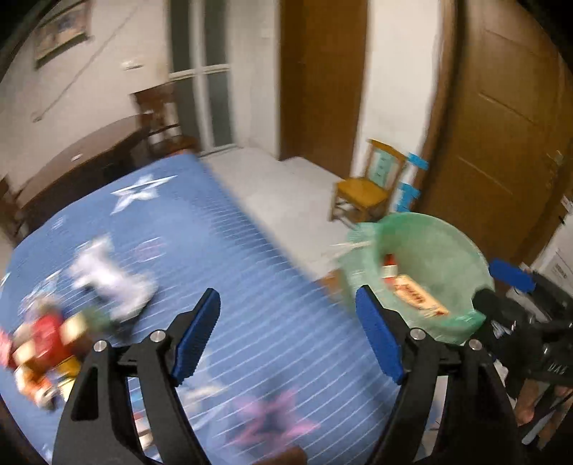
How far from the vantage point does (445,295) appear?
1.159ft

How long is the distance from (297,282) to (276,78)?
1.985 m

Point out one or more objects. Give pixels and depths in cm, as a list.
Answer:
- bin (448, 229): 35.6 cm

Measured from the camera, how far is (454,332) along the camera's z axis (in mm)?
199

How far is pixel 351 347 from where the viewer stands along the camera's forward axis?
0.189 meters

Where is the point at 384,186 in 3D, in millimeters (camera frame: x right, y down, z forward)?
(591, -313, 1239)

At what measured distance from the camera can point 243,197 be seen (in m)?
1.670

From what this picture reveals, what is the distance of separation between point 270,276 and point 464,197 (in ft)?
4.521

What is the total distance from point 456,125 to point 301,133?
1.450m

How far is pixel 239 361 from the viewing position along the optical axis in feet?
0.584

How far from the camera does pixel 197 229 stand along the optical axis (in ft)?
1.015

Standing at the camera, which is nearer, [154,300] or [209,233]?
[154,300]

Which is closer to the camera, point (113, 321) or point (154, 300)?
point (113, 321)

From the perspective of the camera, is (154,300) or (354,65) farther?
(354,65)

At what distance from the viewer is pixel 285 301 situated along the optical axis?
225mm

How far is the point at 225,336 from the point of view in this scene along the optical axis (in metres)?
0.196

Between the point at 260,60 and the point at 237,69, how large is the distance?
1.059 ft

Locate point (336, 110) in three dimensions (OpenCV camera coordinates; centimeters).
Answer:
(38.3, -101.4, 152.8)
